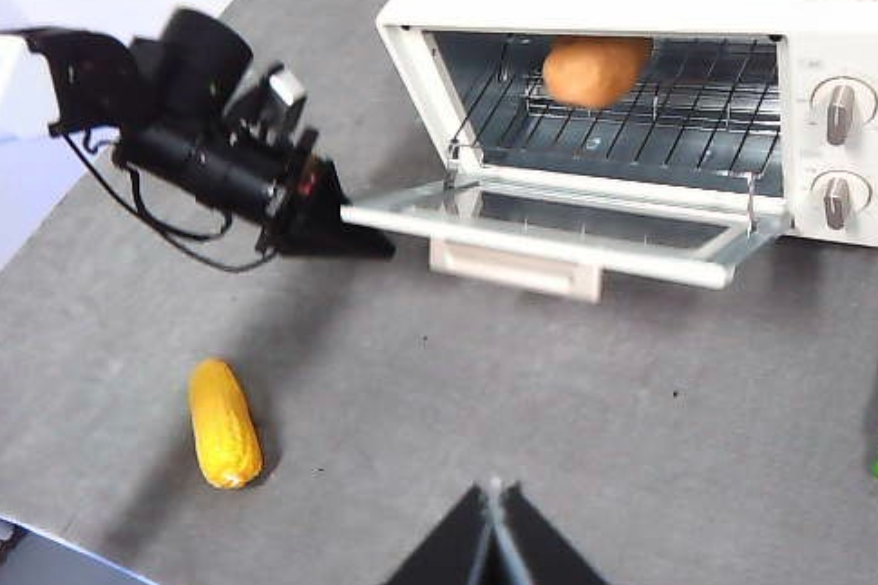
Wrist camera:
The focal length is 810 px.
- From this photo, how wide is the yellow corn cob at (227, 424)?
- 4.6 cm
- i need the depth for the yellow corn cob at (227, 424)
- 64.3 cm
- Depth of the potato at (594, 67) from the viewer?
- 56.5 cm
